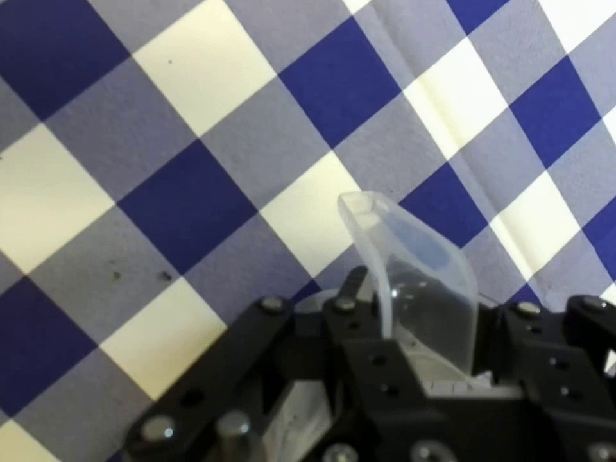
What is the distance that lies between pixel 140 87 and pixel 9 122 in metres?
0.051

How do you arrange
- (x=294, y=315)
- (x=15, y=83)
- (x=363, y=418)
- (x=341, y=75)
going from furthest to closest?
(x=341, y=75) > (x=15, y=83) > (x=294, y=315) > (x=363, y=418)

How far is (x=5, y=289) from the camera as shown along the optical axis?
0.604 feet

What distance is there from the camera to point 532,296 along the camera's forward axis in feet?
0.830

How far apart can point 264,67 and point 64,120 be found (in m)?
0.084

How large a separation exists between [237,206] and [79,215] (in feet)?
0.209

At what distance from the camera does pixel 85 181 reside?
0.188m

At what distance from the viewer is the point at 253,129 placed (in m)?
0.204

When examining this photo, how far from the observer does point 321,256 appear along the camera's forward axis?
218 millimetres

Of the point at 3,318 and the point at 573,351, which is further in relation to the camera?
the point at 3,318

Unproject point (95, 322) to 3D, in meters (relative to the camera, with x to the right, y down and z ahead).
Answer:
(-0.088, 0.038, 0.194)

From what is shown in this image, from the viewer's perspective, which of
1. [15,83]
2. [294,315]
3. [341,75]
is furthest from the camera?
[341,75]

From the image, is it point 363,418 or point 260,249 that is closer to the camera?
point 363,418

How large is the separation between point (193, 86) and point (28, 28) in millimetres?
63

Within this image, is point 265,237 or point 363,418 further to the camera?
point 265,237

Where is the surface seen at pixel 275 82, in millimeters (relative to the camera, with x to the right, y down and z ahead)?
(-14, -65, 205)

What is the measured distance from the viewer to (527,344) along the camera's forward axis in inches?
4.06

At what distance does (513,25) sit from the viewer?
234mm

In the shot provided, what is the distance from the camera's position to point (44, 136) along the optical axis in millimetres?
183

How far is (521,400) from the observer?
0.095m

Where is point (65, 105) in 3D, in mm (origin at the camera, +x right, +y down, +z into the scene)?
(-95, -49, 184)

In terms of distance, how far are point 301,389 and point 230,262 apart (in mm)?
96

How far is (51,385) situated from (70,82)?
0.123m
